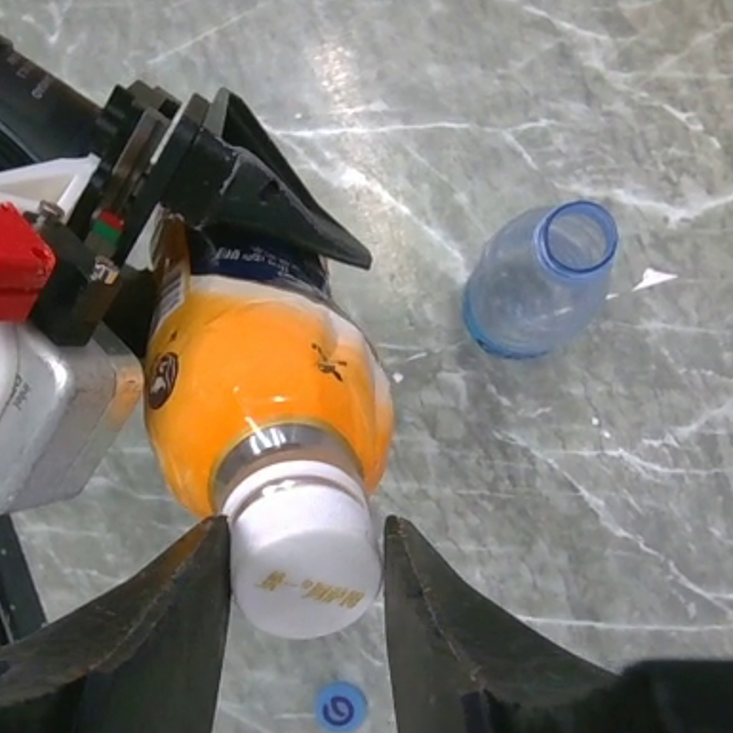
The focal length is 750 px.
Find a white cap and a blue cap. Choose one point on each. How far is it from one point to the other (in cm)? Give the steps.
White cap: at (303, 547), depth ≈ 14.0 cm
Blue cap: at (337, 707), depth ≈ 46.4 cm
Gap across the image ≈ 14.5 cm
Depth gap = 46.4 - 14.0 = 32.4 cm
Straight-line distance = √(gap across the image² + depth gap²) = √(14.5² + 32.4²) = 35.5 cm
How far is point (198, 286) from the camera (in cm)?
18.9
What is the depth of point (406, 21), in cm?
43.4
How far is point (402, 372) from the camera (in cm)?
45.1
